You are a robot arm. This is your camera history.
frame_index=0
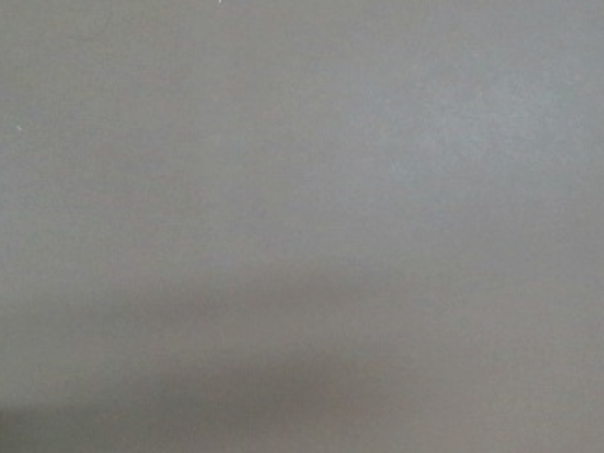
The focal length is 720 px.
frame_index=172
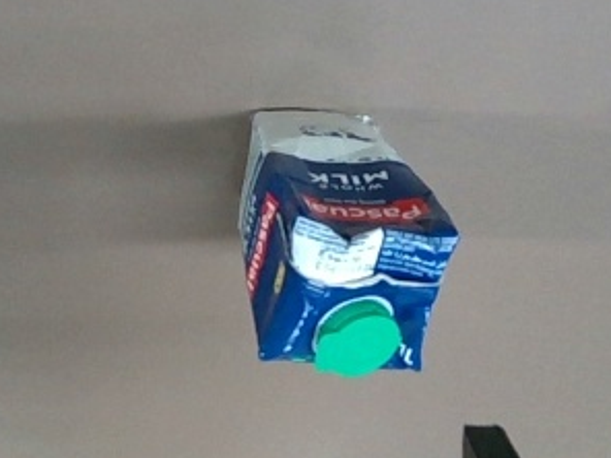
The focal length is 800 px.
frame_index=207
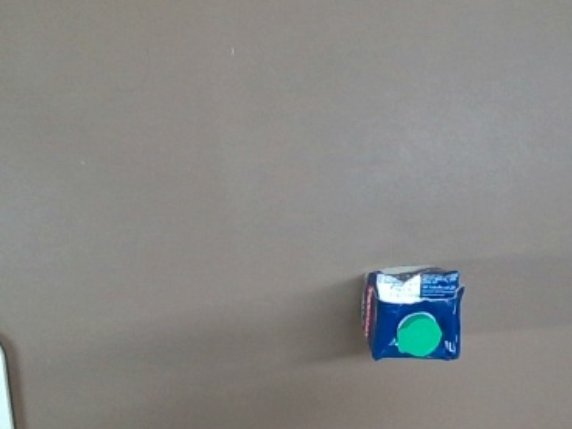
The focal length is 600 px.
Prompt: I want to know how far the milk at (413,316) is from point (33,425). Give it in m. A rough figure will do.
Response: 0.48

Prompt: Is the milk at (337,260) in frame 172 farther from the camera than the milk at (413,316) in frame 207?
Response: No.

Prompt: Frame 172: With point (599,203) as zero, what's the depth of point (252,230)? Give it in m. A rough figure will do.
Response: -0.11

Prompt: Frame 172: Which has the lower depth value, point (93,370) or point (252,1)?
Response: point (252,1)

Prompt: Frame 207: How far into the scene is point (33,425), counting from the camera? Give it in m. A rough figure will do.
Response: 0.69

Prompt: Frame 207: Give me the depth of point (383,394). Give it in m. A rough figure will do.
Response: 0.64

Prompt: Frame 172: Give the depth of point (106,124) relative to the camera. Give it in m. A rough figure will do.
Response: 0.47

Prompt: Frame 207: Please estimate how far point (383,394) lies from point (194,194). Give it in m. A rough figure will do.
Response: 0.30

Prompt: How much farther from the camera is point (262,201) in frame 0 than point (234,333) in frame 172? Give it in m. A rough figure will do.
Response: 0.09

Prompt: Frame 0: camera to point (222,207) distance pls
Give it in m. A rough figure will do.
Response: 0.63

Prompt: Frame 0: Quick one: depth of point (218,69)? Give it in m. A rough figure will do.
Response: 0.62

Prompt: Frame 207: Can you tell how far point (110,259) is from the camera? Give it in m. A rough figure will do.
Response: 0.68

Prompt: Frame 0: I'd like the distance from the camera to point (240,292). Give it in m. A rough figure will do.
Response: 0.63

